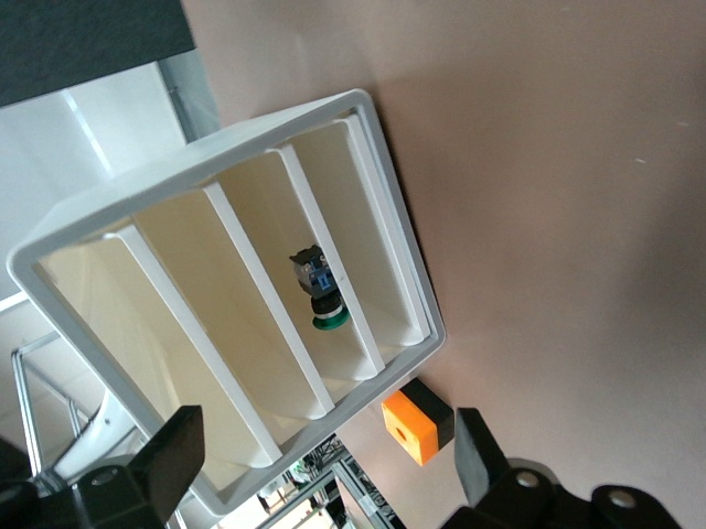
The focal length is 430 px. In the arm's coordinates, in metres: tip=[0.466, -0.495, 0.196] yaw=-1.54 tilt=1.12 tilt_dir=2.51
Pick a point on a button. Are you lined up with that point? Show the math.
Button: at (324, 299)
Spot straight below the gripper: (612, 207)
Offset right in the image ~ -0.156 m
Offset up in the image ~ -0.166 m
Image right, in the arm's axes = (cos(yaw), sin(yaw)) = (cos(-1.54), sin(-1.54)) = (0.031, -1.000)
Image up, in the arm's axes = (-sin(yaw), cos(yaw)) = (1.000, 0.031)
Move = offset right * image right + offset up * image up = -0.156 * (0.031, -1.000) + (-0.166) * (1.000, 0.031) = (-0.171, 0.151) m
Target = tip + move = (0.466, -0.495) + (-0.171, 0.151) = (0.295, -0.344) m
Distance to move = sqrt((-0.171)**2 + 0.151**2) = 0.228 m
Lined up (within 0.02 m)? 0.228 >= 0.02, so no
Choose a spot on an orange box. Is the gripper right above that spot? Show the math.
Orange box: at (416, 421)
Spot straight below the gripper: (612, 207)
Offset right in the image ~ -0.061 m
Offset up in the image ~ -0.388 m
Image right, in the arm's axes = (cos(yaw), sin(yaw)) = (cos(-1.54), sin(-1.54)) = (0.031, -1.000)
Image up, in the arm's axes = (-sin(yaw), cos(yaw)) = (1.000, 0.031)
Move = offset right * image right + offset up * image up = -0.061 * (0.031, -1.000) + (-0.388) * (1.000, 0.031) = (-0.390, 0.049) m
Target = tip + move = (0.466, -0.495) + (-0.390, 0.049) = (0.076, -0.446) m
Distance to move = sqrt((-0.390)**2 + 0.049**2) = 0.393 m
Lined up (within 0.02 m)? 0.393 >= 0.02, so no
